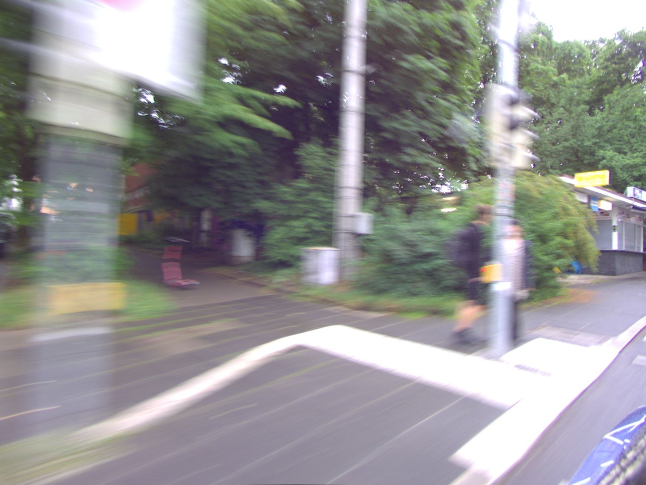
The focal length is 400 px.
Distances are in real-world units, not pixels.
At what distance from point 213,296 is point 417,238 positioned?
4.51 metres

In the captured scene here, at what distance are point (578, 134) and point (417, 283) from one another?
18675 millimetres

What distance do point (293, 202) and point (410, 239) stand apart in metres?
4.80

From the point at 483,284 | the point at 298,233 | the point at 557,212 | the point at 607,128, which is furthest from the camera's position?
the point at 607,128

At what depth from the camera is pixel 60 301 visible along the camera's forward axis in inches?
255

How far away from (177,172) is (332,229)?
5579 millimetres

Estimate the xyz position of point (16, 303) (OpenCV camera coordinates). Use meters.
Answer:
(-5.06, 0.98, 6.31)

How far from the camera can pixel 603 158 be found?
22.1 metres

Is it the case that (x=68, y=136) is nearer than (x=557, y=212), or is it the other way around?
(x=68, y=136)

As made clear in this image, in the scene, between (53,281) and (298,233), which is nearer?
(53,281)

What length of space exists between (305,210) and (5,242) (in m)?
12.3

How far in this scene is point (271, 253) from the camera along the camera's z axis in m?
11.3

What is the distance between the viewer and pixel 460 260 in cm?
556

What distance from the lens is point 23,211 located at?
7888 millimetres

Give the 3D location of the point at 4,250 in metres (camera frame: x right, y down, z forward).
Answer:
(-12.55, 0.32, 15.01)

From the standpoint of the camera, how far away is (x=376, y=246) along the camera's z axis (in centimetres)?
814

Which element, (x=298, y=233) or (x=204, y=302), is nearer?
(x=204, y=302)

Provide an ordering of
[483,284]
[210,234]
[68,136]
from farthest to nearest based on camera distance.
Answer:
[210,234], [68,136], [483,284]

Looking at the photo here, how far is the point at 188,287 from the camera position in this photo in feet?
31.5

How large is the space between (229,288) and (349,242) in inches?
128

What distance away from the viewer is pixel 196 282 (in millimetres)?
10672

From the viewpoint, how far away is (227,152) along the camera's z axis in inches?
506

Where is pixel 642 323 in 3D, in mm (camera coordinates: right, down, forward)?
(5532, 1356, 7362)
